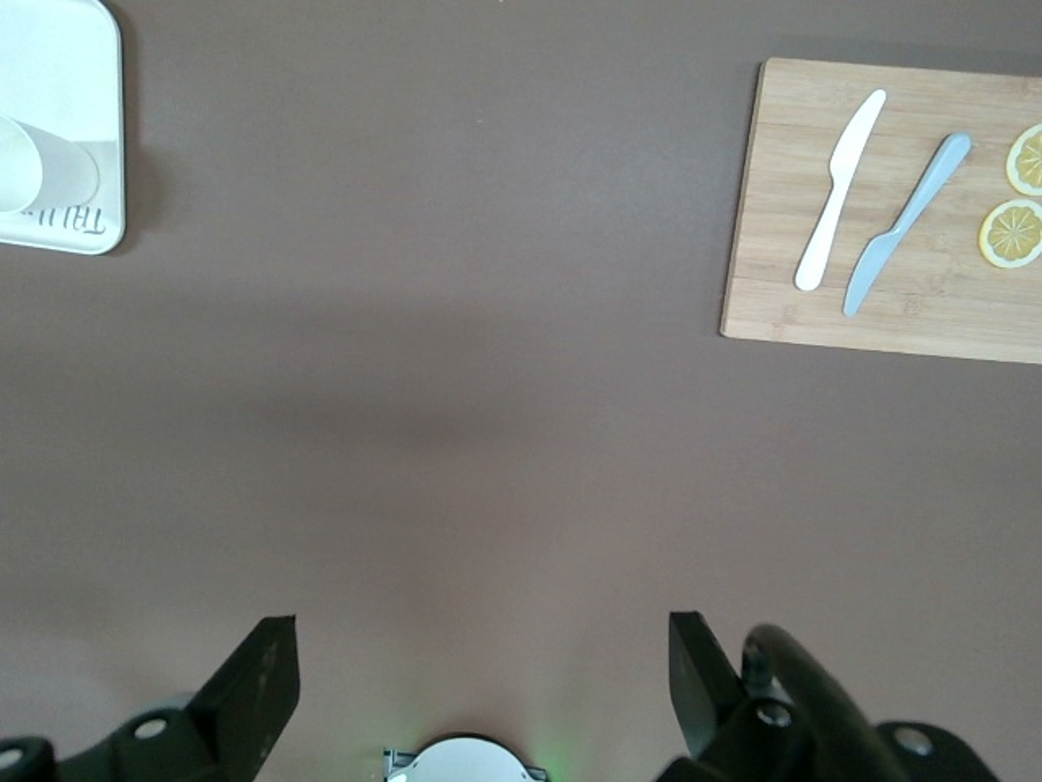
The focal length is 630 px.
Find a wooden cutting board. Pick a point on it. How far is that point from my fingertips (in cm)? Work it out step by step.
Where the fingertips would meet: pixel (483, 623), depth ~ 16.4 cm
Wooden cutting board: pixel (938, 300), depth ~ 57.4 cm
Ahead = object depth - fingertip depth = 57.4 - 16.4 = 41.0 cm
Right of the fingertips ~ 39.1 cm
Down from the fingertips ~ -14.5 cm
Distance = sqrt(ahead**2 + right**2 + down**2) = sqrt(41.0**2 + 39.1**2 + (-14.5)**2) = 58.5 cm
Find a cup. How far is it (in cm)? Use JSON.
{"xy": [49, 171], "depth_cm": 54.3}
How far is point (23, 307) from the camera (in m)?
0.61
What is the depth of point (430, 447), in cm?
63.1
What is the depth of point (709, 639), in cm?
13.2
